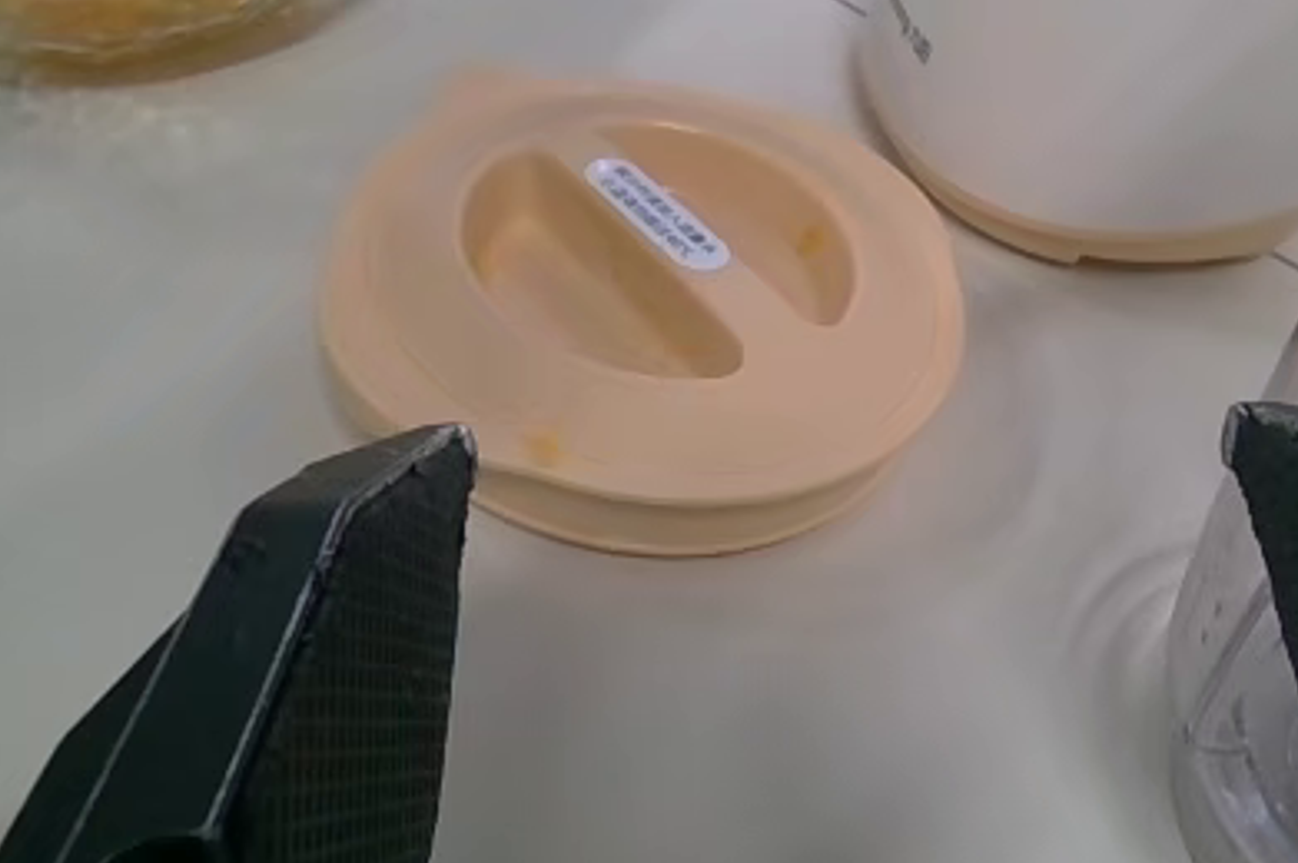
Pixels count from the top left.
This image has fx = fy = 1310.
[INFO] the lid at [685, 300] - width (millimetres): 126
